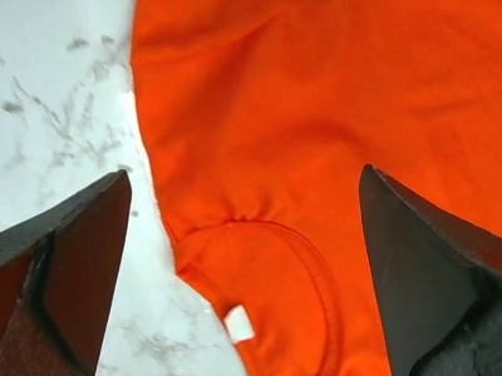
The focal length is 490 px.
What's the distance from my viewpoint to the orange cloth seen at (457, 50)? Its depth is about 0.342 meters.
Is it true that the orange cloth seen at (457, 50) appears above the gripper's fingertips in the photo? Yes.
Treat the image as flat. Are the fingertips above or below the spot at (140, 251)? In the image, the fingertips are above the spot at (140, 251).
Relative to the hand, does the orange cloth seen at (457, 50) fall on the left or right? Right, as far as I can tell.
